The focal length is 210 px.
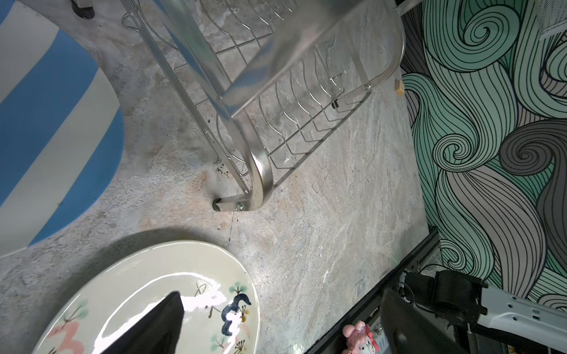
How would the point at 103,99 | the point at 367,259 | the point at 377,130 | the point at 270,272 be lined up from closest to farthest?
1. the point at 103,99
2. the point at 270,272
3. the point at 367,259
4. the point at 377,130

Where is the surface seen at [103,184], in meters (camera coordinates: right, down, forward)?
(-0.167, 0.006, 0.190)

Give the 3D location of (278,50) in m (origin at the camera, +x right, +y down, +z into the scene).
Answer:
(-0.002, -0.045, 0.080)

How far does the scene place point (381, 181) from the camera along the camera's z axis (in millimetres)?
516

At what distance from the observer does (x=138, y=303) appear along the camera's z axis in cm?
19.8

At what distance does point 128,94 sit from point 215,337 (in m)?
0.272

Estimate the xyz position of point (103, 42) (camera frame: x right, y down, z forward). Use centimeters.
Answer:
(-18.3, -12.9, 21.2)

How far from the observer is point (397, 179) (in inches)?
22.54

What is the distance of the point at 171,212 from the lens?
23.1cm

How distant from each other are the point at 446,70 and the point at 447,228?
1.553ft

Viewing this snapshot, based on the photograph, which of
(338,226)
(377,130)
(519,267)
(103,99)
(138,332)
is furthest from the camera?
(519,267)

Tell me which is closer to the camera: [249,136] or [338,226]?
[249,136]

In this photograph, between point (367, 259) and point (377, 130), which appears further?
point (377, 130)

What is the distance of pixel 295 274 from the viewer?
324 mm

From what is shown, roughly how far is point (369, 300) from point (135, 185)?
1.527ft

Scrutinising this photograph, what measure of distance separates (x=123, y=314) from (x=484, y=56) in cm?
90.6

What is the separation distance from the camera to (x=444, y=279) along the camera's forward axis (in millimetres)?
436

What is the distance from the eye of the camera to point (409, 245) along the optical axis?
1.876ft

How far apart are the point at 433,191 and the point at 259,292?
27.63 inches

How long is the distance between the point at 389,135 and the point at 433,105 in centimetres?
24.4

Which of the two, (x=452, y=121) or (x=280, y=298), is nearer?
(x=280, y=298)

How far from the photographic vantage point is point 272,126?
325mm

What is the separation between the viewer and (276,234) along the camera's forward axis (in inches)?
12.27
